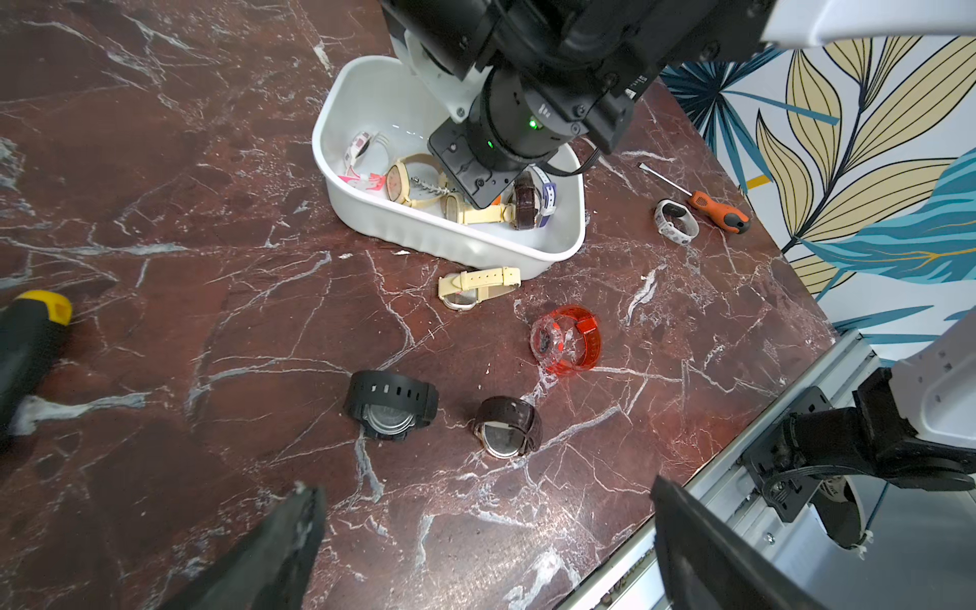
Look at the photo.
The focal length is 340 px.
**Select the object closer to the gripper's fingertips: the black watch at pixel 390,404 or the brown watch at pixel 507,426. Answer in JSON.**
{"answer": "black watch"}

**Determine whether the storage box at pixel 423,233 lies to the left or right of the gripper fingers in image coordinates. Answer in JSON.**
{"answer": "left"}

**Image-space vertical direction needed to move the storage box at pixel 423,233 onto the black watch at pixel 390,404: up or down? Answer in JSON.**
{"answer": "down"}

